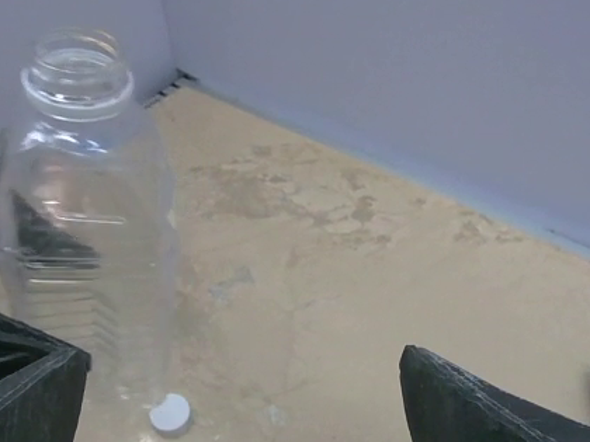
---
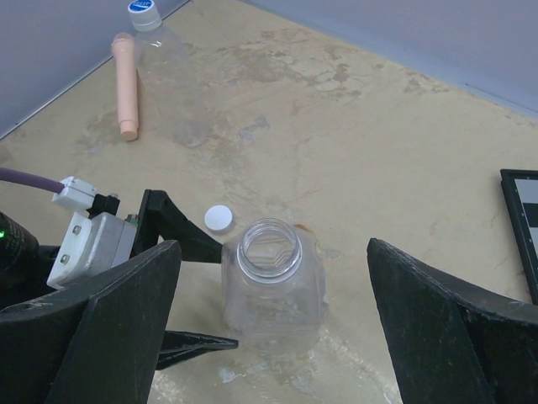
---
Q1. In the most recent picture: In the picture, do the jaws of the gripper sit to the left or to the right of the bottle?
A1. right

